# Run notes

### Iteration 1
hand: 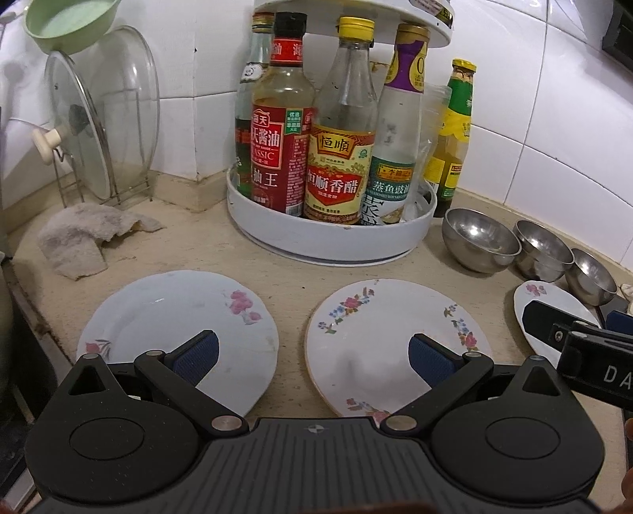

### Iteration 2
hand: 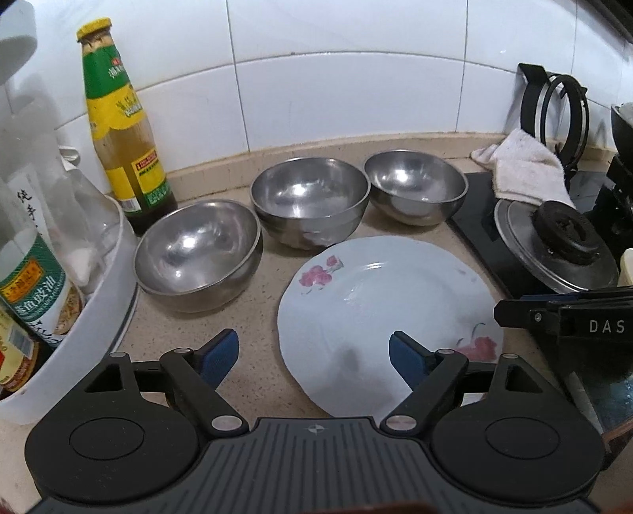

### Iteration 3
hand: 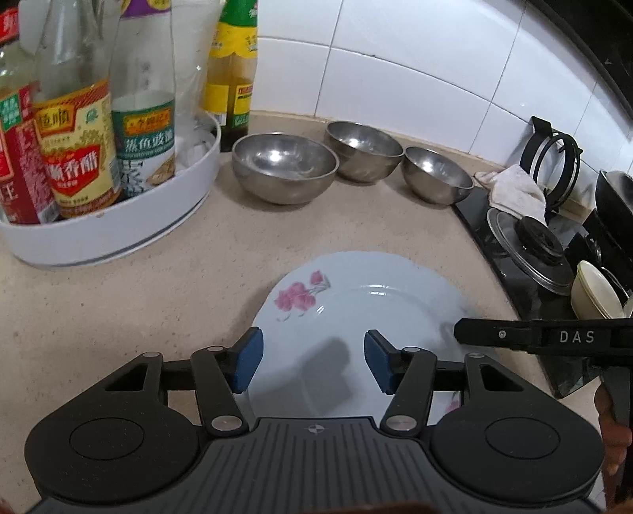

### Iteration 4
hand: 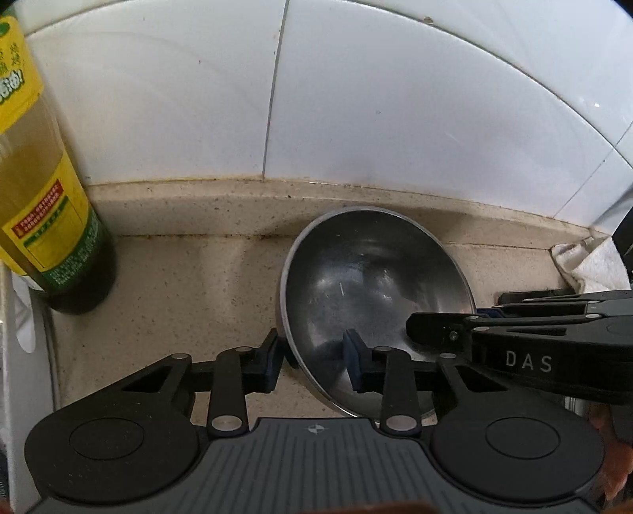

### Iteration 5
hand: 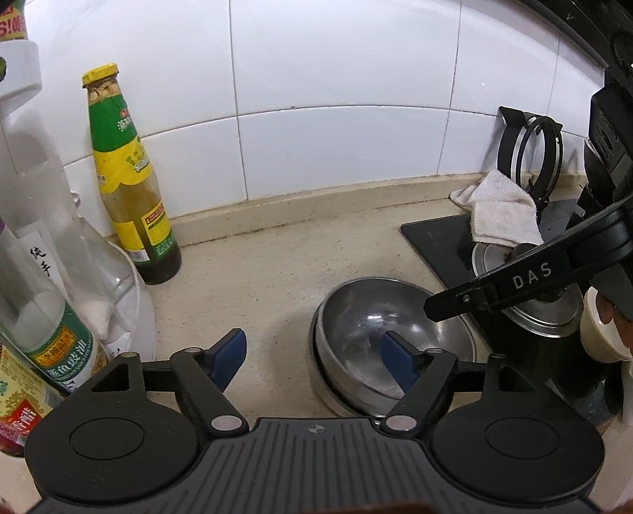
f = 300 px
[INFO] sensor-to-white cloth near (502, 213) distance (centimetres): 41.6
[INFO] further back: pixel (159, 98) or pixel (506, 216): pixel (506, 216)
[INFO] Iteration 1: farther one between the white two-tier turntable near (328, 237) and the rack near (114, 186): rack
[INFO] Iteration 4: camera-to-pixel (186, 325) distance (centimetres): 17.0
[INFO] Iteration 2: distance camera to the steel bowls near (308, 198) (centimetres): 29.4
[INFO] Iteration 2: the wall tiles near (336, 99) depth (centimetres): 33.8
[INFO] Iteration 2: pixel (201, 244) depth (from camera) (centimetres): 25.6
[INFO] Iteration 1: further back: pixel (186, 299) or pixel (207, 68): pixel (207, 68)
